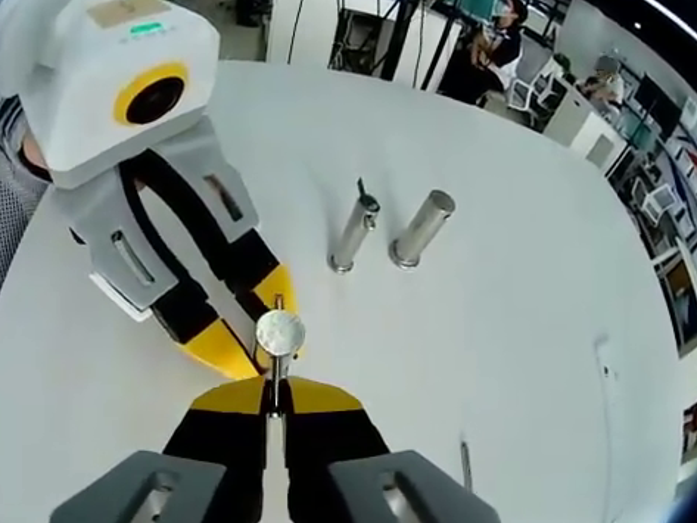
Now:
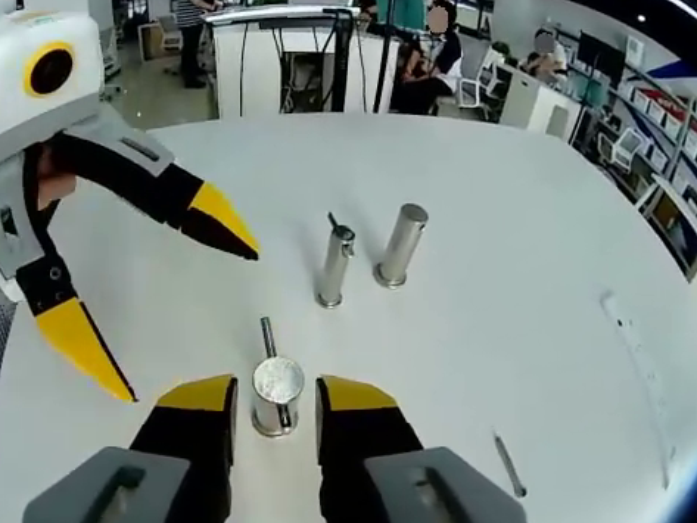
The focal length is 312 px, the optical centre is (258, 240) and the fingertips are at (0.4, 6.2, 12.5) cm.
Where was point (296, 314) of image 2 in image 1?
[308, 270]
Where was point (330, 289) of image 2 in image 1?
[344, 254]
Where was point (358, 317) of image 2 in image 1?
[365, 287]
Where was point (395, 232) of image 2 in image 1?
[419, 214]
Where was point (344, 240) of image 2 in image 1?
[368, 211]
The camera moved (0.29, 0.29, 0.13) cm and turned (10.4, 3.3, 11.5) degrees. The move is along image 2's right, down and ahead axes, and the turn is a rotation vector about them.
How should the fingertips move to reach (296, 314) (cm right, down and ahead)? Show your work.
Match in image 1: (308, 270)
Lens distortion: small
Without the rotation = (308, 270) rotated by (-10.4, -3.3, -11.5) degrees = (302, 319)
Disparity in x = 302 - 296 = 6 px, too small to triangulate
Depth by eye ≈ 20.3 cm
Right of the camera = (x - centre x) × depth / focal length = (296 - 258) × 20.3 / 312 = 2.5 cm
Down from the camera = (y - centre y) × depth / focal length = (314 - 240) × 20.3 / 312 = 4.8 cm
Offset = (right, down, depth) - fingertips = (2.5, 4.8, 20.3) - (0.4, 6.2, 12.5) = (2.1, -1.4, 7.8) cm
Would closing now pinch that exact spot? no
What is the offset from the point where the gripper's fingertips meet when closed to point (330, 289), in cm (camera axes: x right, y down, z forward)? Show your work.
Match in image 1: (344, 254)
Lens distortion: small
Without the rotation = (344, 254) rotated by (-10.4, -3.3, -11.5) degrees = (333, 295)
Disparity in y = 295 - 289 = 6 px, too small to triangulate
Depth by eye ≈ 19.4 cm
Right of the camera = (x - centre x) × depth / focal length = (330 - 258) × 19.4 / 312 = 4.5 cm
Down from the camera = (y - centre y) × depth / focal length = (289 - 240) × 19.4 / 312 = 3.0 cm
Offset = (right, down, depth) - fingertips = (4.5, 3.0, 19.4) - (0.4, 6.2, 12.5) = (4.1, -3.2, 6.9) cm
Would closing now pinch that exact spot? no
